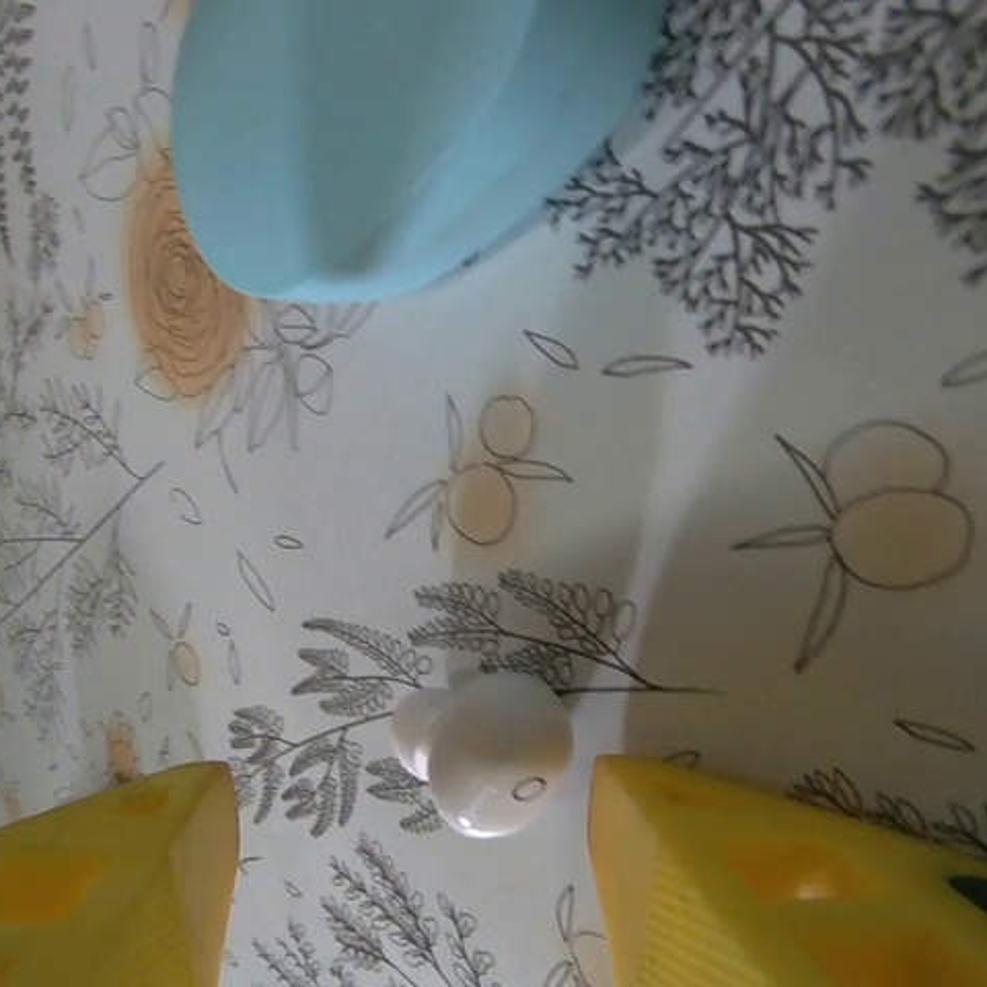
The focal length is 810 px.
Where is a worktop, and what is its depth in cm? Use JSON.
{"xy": [728, 412], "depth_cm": 8.0}
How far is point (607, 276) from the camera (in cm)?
8.7
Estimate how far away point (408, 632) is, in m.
0.12
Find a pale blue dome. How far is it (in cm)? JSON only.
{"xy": [381, 124], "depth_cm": 7.4}
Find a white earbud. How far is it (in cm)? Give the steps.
Location: (486, 751)
Endpoints: (428, 790), (556, 694)
Span in the image = √((556 − 428)² + (790 − 694)²) = 160 px
Real span ≈ 1.9 cm
Depth = focal length × real span / span in the image = 810 × 1.9 / 160 = 9.6 cm
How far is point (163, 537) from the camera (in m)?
0.17
